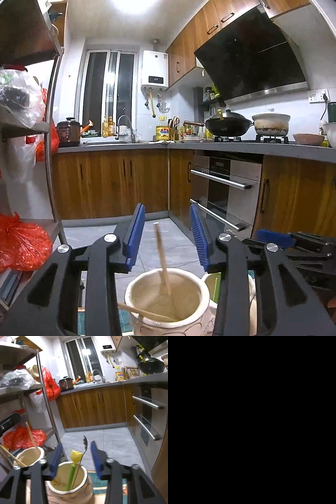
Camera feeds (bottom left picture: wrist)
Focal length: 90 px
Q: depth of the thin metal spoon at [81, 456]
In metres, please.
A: 0.161 m
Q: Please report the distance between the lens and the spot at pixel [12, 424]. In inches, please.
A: 4.3 in
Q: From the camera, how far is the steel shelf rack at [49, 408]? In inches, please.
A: 29.2 in
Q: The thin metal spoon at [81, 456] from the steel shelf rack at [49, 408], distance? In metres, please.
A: 0.682 m
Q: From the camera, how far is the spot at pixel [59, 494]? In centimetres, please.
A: 10.2 cm
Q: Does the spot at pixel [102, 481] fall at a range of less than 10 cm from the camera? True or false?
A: False
